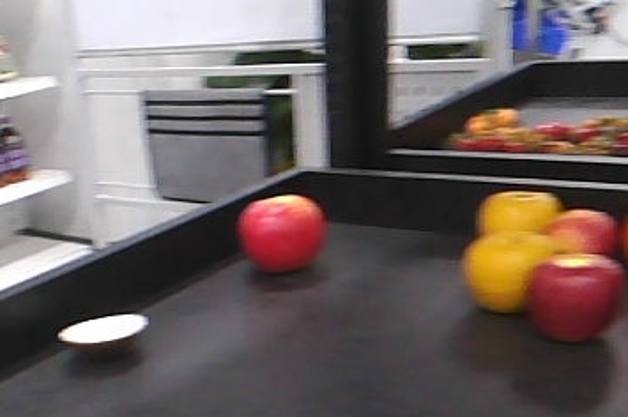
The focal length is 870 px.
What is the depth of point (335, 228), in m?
1.163
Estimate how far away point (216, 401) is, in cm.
74.4
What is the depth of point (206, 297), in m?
0.977
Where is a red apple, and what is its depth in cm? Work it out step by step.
Location: (574, 295)
Opposite edges: (576, 255), (576, 341)
Span in the image = 341 - 255 = 86 px
True span ≈ 7.7 cm
Depth = focal length × true span / span in the image = 870 × 7.7 / 86 = 77.9 cm
